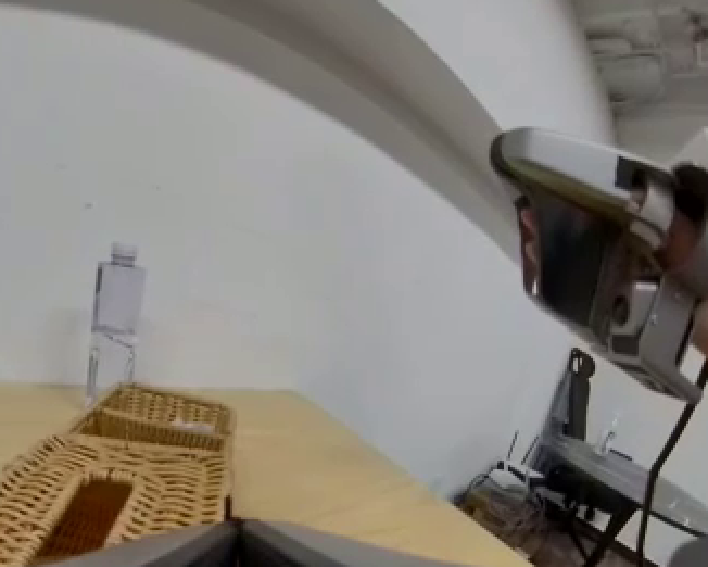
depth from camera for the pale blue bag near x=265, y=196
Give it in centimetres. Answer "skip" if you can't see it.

skip

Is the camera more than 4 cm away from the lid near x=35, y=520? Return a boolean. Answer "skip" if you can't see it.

True

